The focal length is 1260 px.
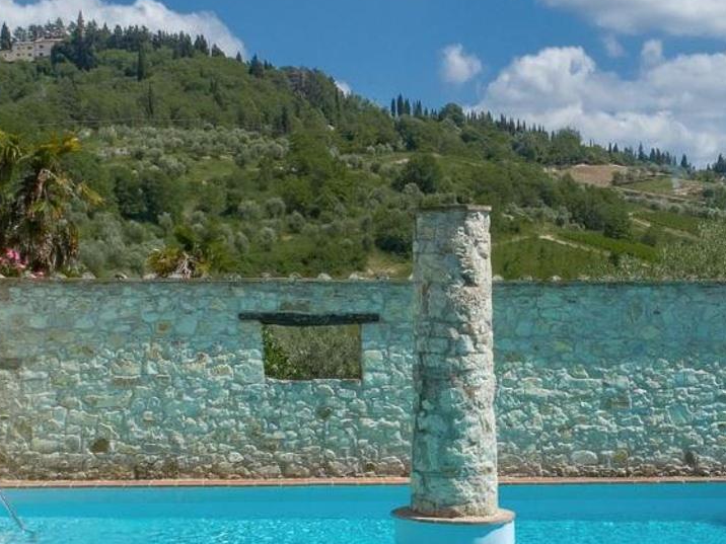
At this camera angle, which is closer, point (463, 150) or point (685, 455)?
point (685, 455)

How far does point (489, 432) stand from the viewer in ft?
37.8

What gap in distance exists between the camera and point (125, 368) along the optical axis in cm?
1407

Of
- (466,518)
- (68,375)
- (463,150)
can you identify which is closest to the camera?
(466,518)

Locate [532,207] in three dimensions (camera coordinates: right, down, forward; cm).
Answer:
(746, -284, 5472)

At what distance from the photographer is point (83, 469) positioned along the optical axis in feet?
46.0

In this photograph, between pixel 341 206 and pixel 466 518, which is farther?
pixel 341 206

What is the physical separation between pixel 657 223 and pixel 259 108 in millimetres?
26768

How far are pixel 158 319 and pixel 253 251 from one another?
31.3 m

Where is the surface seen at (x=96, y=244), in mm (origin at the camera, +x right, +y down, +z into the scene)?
(-8295, -871, 40036)

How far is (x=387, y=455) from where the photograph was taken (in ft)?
46.8

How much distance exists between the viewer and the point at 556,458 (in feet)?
47.1

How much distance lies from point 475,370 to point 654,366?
146 inches

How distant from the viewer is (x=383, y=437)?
14.3 m

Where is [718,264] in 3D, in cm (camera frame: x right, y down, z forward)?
(509, -10, 1774)

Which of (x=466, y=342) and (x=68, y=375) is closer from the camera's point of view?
(x=466, y=342)

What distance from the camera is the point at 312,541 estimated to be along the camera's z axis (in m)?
12.2

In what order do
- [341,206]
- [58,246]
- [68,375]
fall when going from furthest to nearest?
[341,206] → [58,246] → [68,375]

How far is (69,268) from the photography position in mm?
26293

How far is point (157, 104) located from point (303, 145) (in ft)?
47.1

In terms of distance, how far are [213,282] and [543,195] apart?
4516 cm

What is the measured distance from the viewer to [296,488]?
13.5 metres

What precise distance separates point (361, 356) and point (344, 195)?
3807 cm
